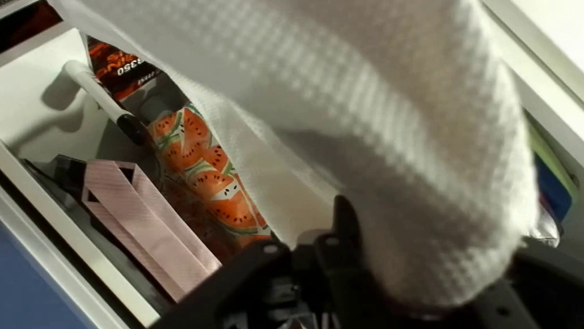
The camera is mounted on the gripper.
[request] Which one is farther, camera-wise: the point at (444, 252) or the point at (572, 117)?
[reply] the point at (572, 117)
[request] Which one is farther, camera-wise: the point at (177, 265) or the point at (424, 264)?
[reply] the point at (177, 265)
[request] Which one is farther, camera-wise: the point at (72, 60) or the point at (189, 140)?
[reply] the point at (189, 140)
